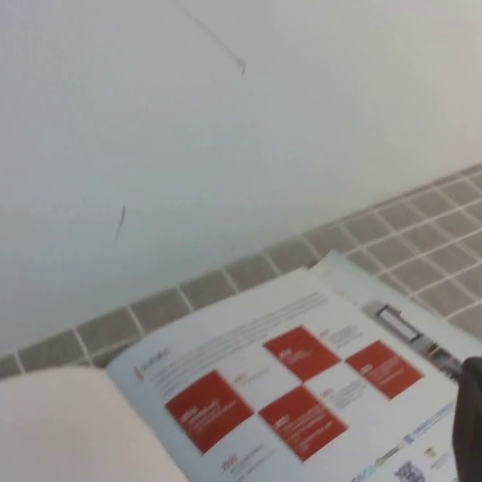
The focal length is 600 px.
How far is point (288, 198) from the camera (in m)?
0.627
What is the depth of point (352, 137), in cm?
63.7
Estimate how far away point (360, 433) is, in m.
0.479
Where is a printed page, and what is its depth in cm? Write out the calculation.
Pixel: (278, 384)
Edge pixels: (110, 376), (444, 376)
Size in pixels = 444 − 110 = 334 px
Physical size ≈ 28.7 cm
Depth = focal length × physical size / size in pixels = 600 × 28.7 / 334 = 51.6 cm
